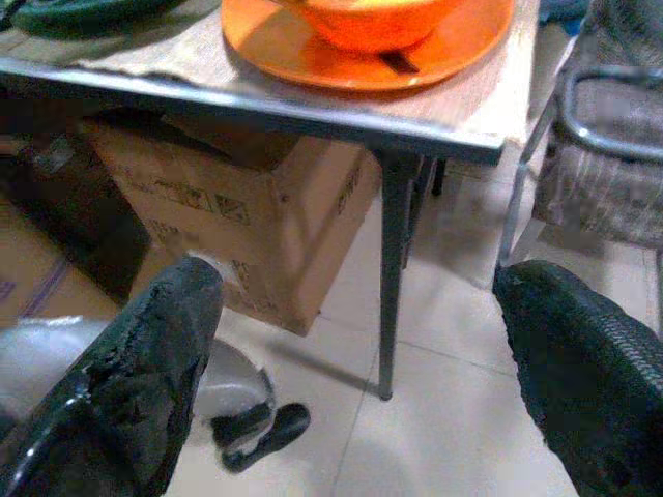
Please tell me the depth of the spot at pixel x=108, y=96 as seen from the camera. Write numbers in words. Three hundred twenty-seven millimetres
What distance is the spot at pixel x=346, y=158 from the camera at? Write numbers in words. Eight hundred eight millimetres
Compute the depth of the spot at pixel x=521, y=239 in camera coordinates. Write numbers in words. Eight hundred ninety-three millimetres
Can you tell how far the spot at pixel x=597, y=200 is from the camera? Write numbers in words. Six hundred fifty-eight millimetres
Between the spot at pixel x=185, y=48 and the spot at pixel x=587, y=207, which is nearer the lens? The spot at pixel x=185, y=48
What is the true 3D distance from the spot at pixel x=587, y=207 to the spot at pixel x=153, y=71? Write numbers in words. Six hundred fifty-nine millimetres
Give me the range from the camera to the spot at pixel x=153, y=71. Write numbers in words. Three hundred nineteen millimetres
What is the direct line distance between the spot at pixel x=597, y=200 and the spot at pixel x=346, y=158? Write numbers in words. Four hundred twenty-six millimetres
